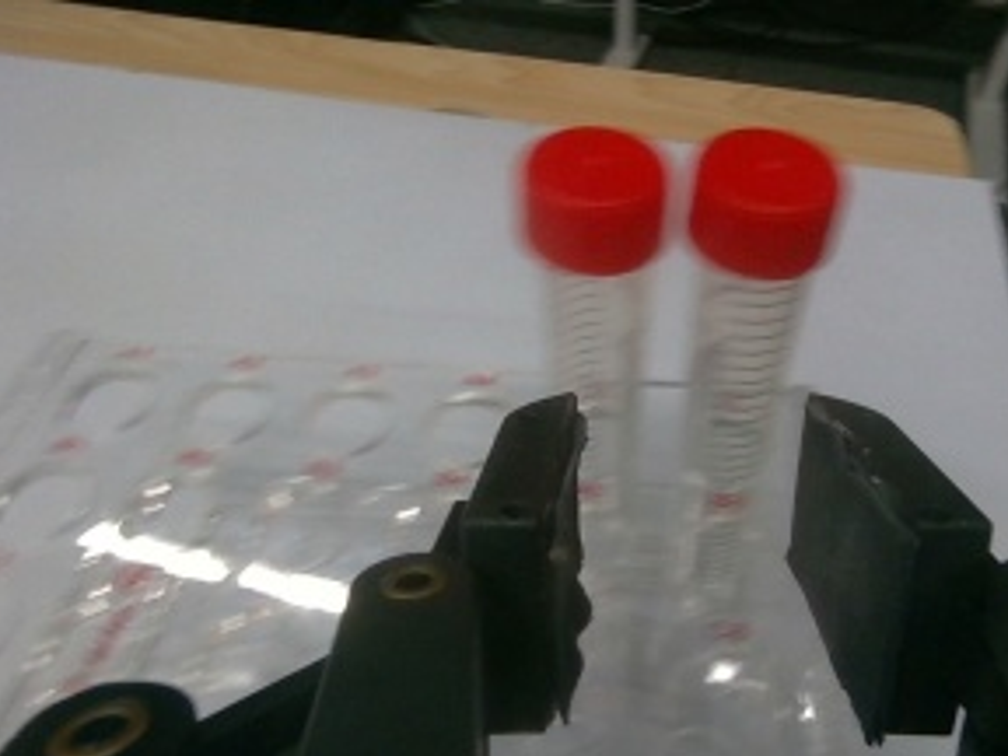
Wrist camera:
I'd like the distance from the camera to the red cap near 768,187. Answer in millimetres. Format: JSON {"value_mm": 96}
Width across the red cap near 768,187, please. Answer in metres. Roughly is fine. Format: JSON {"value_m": 0.02}
